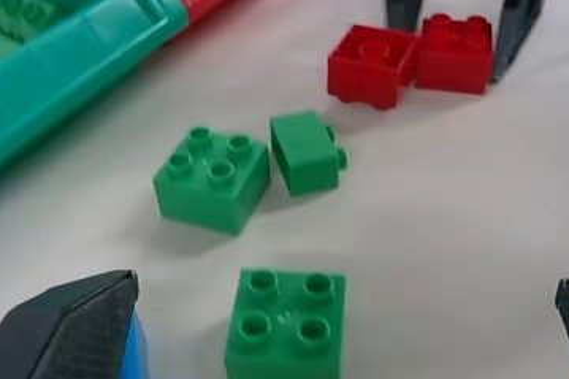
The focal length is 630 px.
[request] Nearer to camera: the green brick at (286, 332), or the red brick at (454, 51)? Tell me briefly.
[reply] The green brick, by the look of it.
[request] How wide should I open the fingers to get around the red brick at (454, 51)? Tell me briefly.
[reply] Around 1.2 in across.
